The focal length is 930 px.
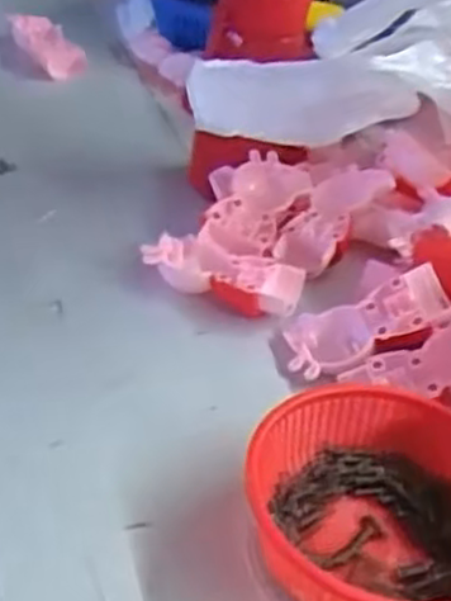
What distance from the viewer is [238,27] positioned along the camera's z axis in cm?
66.5

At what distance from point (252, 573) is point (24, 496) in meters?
0.116

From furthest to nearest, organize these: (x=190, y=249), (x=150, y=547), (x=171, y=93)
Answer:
(x=171, y=93), (x=190, y=249), (x=150, y=547)

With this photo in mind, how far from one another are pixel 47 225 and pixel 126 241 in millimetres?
61

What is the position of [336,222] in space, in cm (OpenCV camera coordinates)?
(8.0, -5.6, 66.5)

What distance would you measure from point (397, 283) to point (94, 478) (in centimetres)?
21.9

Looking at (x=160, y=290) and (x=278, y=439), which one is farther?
(x=160, y=290)

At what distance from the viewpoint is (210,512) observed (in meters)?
0.478

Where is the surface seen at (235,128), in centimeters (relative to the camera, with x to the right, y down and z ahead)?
(0.6, -10.7, 57.5)

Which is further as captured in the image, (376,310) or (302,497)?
(376,310)

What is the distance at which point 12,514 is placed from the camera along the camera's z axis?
1.515 feet

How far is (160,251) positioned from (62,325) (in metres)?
0.083

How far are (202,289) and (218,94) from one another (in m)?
0.129

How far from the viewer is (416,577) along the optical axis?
450 mm

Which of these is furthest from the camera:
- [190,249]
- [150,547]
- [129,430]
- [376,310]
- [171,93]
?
[171,93]

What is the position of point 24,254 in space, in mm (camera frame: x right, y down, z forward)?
(-136, -32, 645)

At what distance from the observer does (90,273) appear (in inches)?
24.81

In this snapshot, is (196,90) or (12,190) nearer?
(196,90)

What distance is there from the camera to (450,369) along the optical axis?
533 millimetres

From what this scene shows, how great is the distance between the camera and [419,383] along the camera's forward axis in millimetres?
530

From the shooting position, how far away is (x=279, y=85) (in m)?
0.532

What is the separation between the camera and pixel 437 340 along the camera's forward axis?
0.543m

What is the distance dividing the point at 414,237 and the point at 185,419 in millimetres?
207
